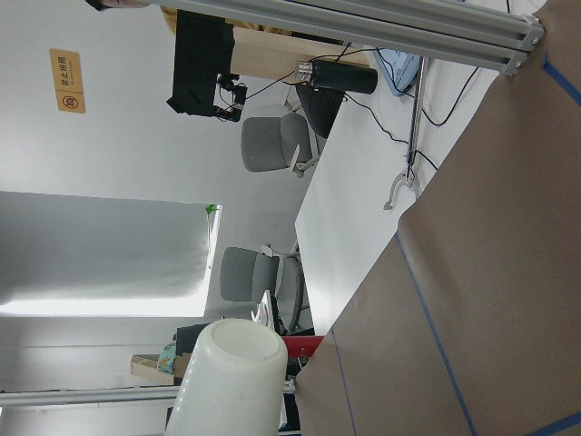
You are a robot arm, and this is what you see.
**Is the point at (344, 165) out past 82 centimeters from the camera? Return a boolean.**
True

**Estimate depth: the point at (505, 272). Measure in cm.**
55.6

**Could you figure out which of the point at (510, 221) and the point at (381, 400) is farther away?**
point at (381, 400)

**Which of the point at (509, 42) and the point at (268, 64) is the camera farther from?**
point at (268, 64)

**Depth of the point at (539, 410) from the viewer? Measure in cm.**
49.3

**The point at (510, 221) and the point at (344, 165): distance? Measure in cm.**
82.6

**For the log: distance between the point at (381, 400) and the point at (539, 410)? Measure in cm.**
39.6

